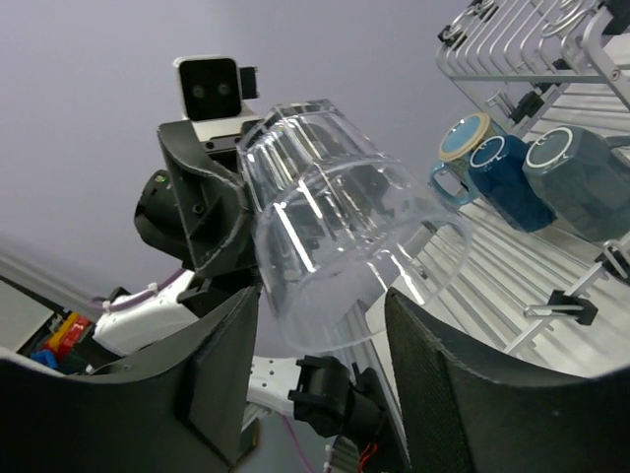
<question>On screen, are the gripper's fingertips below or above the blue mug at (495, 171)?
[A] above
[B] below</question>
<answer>[B] below</answer>
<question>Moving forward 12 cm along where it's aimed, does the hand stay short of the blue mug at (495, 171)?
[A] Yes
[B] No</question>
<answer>[A] Yes</answer>
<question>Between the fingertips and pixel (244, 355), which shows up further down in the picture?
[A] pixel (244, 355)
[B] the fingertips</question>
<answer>[A] pixel (244, 355)</answer>
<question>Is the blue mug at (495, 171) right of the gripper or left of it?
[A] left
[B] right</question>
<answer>[B] right</answer>
